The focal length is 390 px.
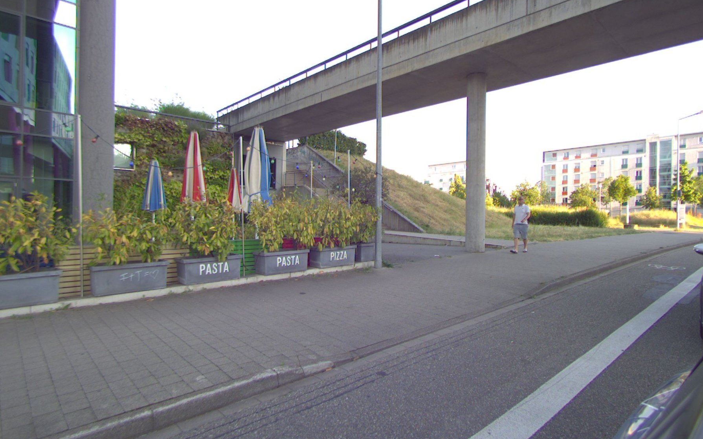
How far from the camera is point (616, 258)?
35.3 ft

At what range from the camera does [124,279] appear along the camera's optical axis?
5.63 meters

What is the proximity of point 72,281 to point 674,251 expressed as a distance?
1764 cm

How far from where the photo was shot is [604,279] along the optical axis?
27.5ft

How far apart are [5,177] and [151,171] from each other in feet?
15.7

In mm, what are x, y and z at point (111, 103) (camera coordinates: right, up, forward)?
(-4645, 2155, 7378)

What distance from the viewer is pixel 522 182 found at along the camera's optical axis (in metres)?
71.9

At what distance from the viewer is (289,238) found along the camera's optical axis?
8.17m

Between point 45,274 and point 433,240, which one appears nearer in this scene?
point 45,274

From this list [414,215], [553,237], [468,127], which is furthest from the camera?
[414,215]

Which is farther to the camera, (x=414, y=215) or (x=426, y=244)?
(x=414, y=215)

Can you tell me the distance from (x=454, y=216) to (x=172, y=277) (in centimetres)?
2061

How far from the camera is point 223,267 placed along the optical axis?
21.8ft

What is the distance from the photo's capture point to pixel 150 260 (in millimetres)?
5935

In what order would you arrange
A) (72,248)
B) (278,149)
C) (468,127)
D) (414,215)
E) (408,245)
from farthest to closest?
1. (278,149)
2. (414,215)
3. (408,245)
4. (468,127)
5. (72,248)

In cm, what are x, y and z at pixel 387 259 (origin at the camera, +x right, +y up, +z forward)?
(89, -97, 987)

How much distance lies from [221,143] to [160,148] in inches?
130

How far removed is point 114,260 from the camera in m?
5.55

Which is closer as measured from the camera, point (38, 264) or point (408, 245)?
point (38, 264)

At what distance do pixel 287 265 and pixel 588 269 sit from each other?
6.66m

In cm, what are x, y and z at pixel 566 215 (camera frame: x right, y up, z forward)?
(1843, 31, 3397)

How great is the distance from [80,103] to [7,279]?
3.80 meters

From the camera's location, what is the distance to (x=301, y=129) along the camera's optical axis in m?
20.9
